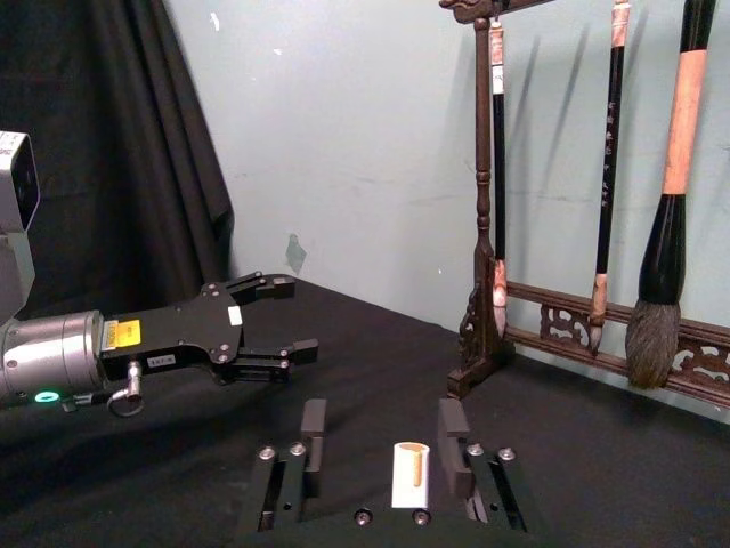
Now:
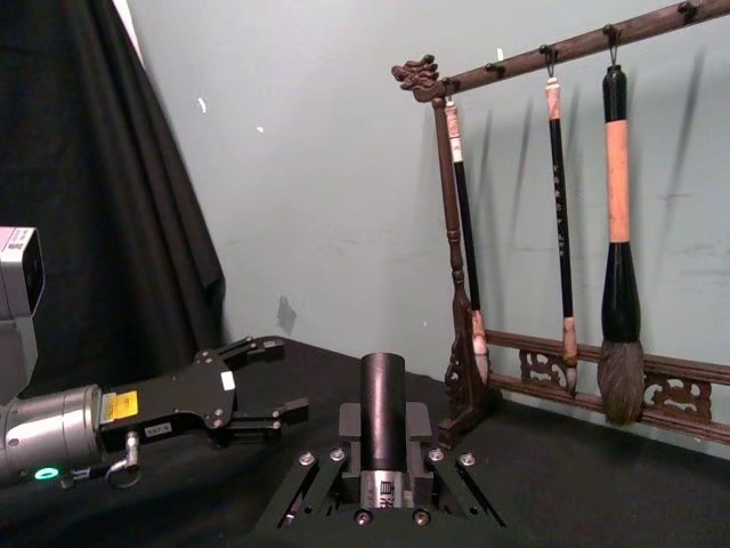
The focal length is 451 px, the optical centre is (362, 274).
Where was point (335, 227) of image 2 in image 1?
[353, 164]
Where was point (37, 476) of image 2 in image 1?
[37, 399]
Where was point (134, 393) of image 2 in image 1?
[136, 322]
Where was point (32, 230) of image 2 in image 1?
[23, 135]
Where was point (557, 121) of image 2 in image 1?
[620, 49]
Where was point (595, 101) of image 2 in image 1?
[666, 28]
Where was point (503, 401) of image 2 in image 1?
[515, 355]
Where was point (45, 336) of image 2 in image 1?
[50, 259]
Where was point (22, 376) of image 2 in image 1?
[17, 295]
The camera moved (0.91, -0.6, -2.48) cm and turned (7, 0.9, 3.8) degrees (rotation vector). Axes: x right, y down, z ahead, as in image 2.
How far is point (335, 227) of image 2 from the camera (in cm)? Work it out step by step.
Same point in image 1: (353, 164)
Lens distortion: small
With the camera's turn undone = (353, 164) rotated by (-7, -0.9, -3.8) degrees = (341, 222)
Parallax in x = 341 - 335 = 6 px, too small to triangulate
Depth by eye ≈ 65.6 cm
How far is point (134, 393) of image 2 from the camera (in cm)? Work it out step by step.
Same point in image 1: (136, 322)
Lens distortion: small
With the camera's turn undone = (136, 322) rotated by (-7, -0.9, -3.8) degrees = (127, 395)
Parallax in x = 127 - 134 = -7 px, too small to triangulate
Depth by eye ≈ 34.6 cm
